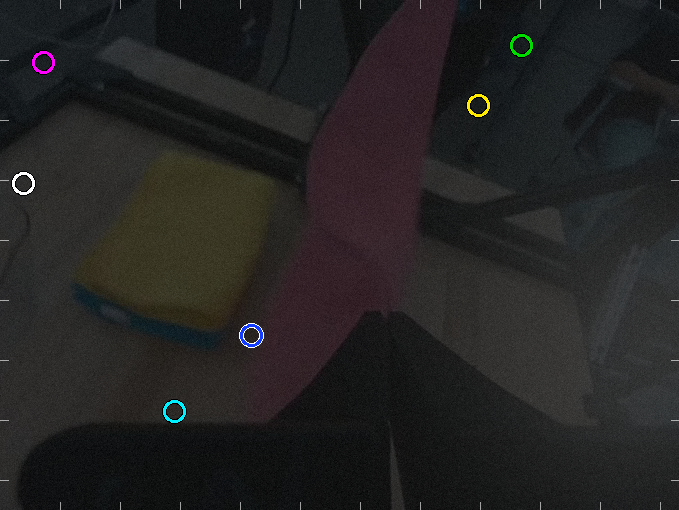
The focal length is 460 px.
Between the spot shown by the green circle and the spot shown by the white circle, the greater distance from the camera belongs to the spot shown by the green circle.
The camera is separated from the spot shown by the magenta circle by 188.6 cm.
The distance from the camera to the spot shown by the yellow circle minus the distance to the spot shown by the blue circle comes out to 221.8 cm.
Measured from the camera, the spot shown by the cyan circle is 37.7 cm away.
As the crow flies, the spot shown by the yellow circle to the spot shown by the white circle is 258.8 cm.
